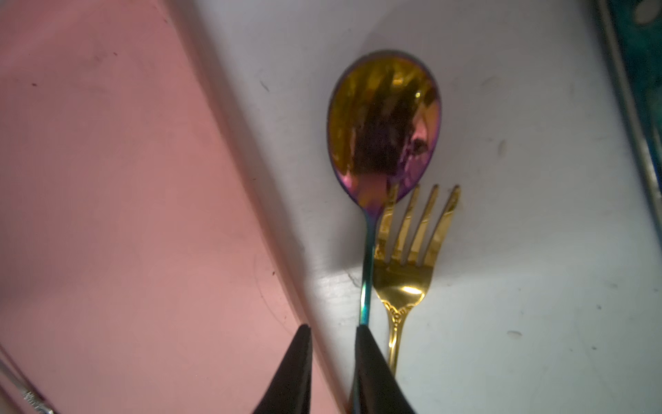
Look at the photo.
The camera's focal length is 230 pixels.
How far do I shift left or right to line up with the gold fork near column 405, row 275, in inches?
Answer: 1.3 in right
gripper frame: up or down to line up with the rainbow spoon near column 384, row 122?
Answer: up
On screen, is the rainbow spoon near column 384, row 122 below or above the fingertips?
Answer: above
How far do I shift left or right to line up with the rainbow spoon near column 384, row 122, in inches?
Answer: 0.7 in right
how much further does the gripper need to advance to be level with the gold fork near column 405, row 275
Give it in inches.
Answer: 0.8 in
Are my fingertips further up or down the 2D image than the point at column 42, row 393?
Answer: up
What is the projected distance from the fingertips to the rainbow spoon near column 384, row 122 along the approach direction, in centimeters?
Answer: 1.8 cm
